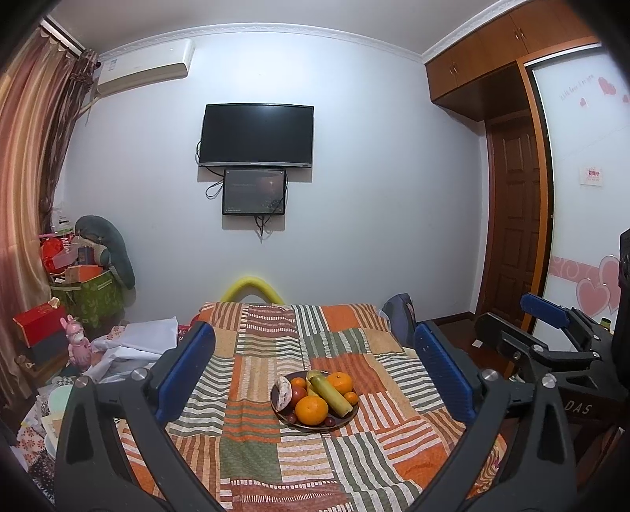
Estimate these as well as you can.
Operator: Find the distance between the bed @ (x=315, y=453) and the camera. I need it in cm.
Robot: 32.1 centimetres.
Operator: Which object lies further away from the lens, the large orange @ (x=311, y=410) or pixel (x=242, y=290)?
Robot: My answer is pixel (x=242, y=290).
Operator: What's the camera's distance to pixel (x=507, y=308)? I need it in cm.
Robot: Roughly 160.3 centimetres.
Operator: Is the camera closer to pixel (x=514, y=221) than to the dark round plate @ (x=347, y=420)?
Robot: no
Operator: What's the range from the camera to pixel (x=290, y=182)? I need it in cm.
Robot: Approximately 152.6 centimetres.
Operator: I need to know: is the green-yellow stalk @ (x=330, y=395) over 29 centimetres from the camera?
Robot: yes
